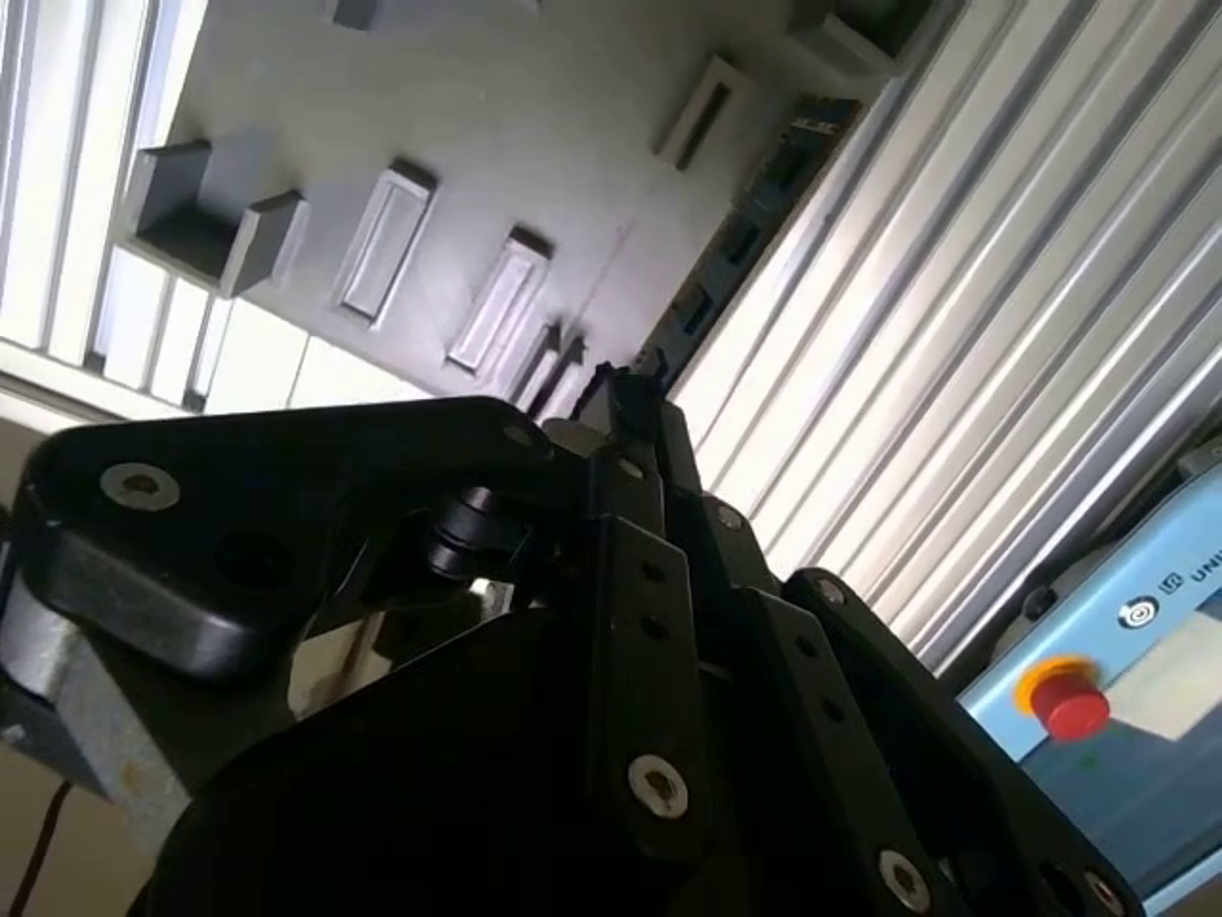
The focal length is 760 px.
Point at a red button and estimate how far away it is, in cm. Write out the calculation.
Location: (1072, 707)
Endpoints: (1045, 724), (1097, 688)
Size in pixels = √((1097 - 1045)² + (724 - 688)²) = 63 px
True size ≈ 2.6 cm
Depth = focal length · true size / size in pixels = 760 · 2.6 / 63 = 31.4 cm
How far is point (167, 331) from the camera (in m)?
0.297
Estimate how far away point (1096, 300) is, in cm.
30.2
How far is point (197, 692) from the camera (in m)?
0.066
